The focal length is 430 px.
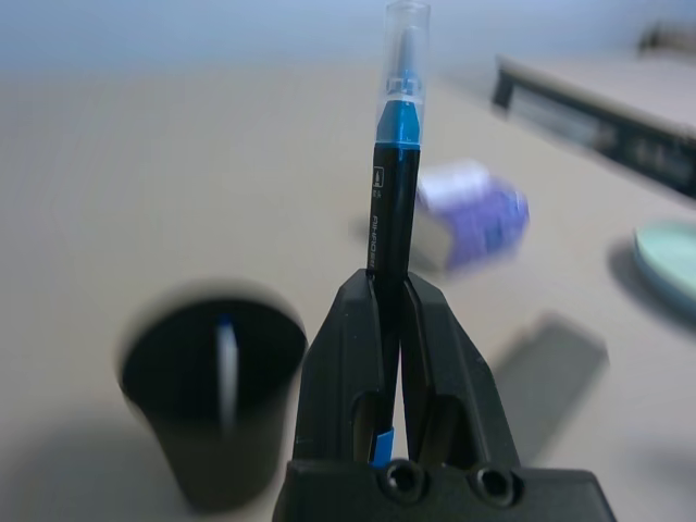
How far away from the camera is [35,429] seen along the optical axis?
28.6cm

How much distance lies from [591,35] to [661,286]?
141.6 centimetres

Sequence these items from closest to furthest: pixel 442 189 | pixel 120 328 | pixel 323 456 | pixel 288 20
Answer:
pixel 323 456, pixel 120 328, pixel 442 189, pixel 288 20

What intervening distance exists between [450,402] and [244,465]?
17.4cm

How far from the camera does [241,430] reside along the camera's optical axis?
0.19 m

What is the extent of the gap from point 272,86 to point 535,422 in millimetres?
761

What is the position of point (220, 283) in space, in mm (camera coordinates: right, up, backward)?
(-120, -19, -410)

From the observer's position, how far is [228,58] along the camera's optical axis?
3.182ft

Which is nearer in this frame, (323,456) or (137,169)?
(323,456)

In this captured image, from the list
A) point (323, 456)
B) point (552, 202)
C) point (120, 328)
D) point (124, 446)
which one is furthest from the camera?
point (552, 202)

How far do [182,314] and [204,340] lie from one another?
0.060 ft

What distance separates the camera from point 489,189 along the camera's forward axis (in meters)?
0.46

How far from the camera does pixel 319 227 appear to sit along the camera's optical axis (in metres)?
0.49

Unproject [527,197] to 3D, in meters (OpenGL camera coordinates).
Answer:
(0.254, 0.091, -0.595)

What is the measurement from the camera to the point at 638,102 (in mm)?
1027

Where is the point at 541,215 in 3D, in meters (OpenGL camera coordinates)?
(0.257, 0.062, -0.562)

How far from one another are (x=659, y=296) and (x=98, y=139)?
0.75m

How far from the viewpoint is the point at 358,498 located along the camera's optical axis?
57 millimetres

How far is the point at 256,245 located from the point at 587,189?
1.637ft

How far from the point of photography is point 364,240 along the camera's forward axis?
482 mm

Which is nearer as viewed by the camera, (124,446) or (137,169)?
(124,446)

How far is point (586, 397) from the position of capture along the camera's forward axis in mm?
348
